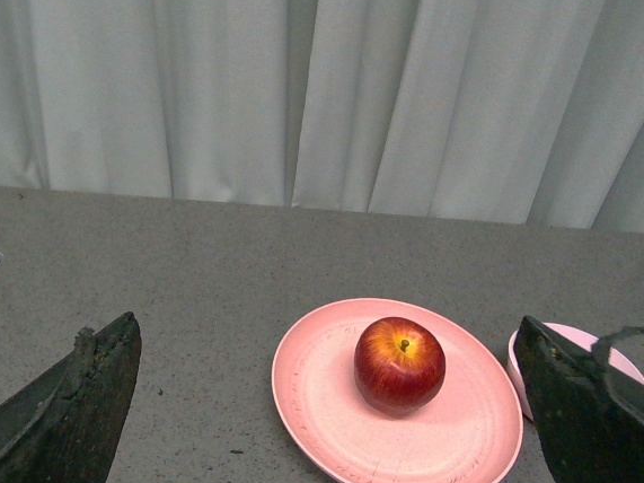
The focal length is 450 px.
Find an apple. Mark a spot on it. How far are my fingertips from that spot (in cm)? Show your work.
Where the fingertips would meet: at (327, 329), depth ≈ 10.2 cm
Apple: at (399, 359), depth ≈ 37.9 cm
Ahead = object depth - fingertip depth = 37.9 - 10.2 = 27.7 cm
Right of the fingertips ≈ 8.9 cm
Down from the fingertips ≈ 7.6 cm
Straight-line distance = √(ahead² + right² + down²) = √(27.7² + 8.9² + 7.6²) = 30.1 cm
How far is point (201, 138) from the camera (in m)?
0.698
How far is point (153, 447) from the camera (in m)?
0.376
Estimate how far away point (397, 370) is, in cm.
37.5
